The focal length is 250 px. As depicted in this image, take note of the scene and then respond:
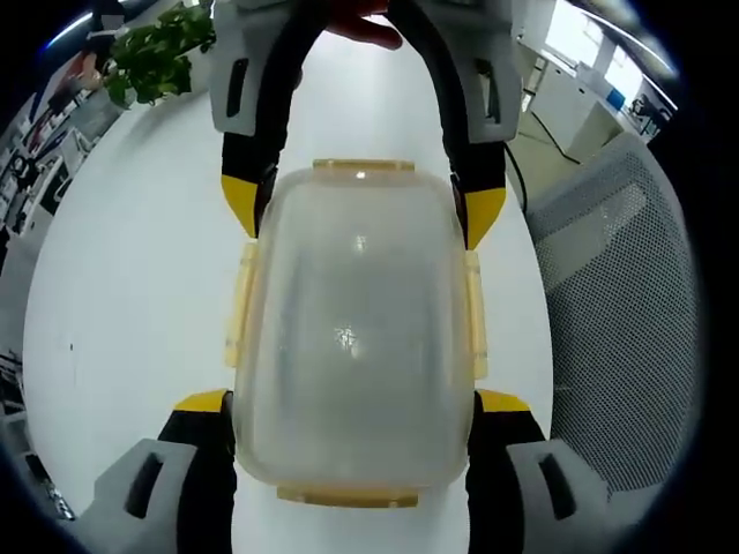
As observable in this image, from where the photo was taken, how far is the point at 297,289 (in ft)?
0.445

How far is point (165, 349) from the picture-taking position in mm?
167

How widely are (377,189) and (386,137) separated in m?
0.141

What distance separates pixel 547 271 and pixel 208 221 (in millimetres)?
365

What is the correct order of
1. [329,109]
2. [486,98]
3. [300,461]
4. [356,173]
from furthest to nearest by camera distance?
[329,109]
[356,173]
[300,461]
[486,98]

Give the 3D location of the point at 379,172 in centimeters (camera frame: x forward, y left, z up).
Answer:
(15.6, -1.2, 7.3)

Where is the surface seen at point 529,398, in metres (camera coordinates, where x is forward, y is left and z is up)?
(0.149, -0.138, -0.098)

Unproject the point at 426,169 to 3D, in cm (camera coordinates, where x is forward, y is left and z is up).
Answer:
(23.1, -6.7, 11.5)

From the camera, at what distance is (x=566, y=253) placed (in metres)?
0.188

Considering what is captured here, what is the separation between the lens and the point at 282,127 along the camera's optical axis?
0.091 meters

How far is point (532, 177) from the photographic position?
1329 mm

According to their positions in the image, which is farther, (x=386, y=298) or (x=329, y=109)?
(x=329, y=109)

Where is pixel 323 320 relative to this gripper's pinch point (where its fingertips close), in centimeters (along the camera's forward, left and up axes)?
(0.7, 1.8, 2.8)

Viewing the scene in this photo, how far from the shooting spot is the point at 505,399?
89 millimetres

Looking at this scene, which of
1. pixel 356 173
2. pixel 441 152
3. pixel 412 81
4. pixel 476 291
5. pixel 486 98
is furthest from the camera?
pixel 412 81

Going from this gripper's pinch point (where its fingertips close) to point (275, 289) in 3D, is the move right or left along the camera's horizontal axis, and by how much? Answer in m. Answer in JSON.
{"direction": "left", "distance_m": 0.047}

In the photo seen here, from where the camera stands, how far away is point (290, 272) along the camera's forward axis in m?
0.138

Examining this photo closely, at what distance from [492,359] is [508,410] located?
92 mm

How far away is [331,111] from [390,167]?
0.203m

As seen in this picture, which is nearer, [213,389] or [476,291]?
[476,291]

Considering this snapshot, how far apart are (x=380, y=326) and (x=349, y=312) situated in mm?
19

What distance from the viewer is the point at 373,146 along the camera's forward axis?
245mm

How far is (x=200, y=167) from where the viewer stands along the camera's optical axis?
0.248 m

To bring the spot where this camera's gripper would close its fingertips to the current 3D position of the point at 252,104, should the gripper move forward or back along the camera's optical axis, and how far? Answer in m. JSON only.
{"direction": "back", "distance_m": 0.051}

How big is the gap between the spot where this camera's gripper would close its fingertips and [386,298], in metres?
0.044

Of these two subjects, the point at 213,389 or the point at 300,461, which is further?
the point at 213,389

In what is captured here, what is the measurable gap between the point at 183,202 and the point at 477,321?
0.320 m
